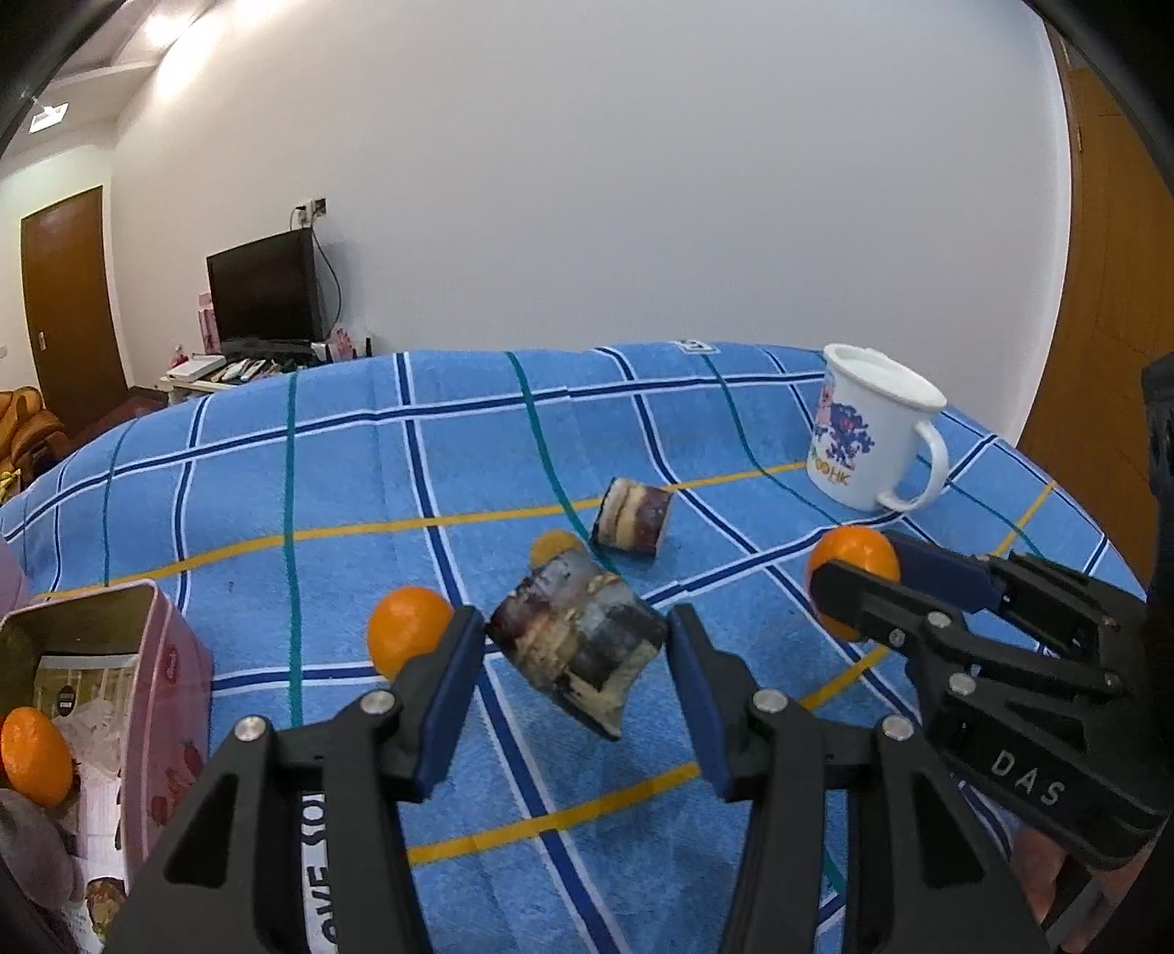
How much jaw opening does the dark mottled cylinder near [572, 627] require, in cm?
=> Probably around 3.7 centimeters.
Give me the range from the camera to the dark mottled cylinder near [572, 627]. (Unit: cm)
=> The camera is 10.4 centimeters from the dark mottled cylinder near [572, 627].
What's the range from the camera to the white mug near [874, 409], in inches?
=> 9.1 inches or so.
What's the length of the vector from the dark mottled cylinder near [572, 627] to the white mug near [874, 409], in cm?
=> Looks like 24.2 centimeters.
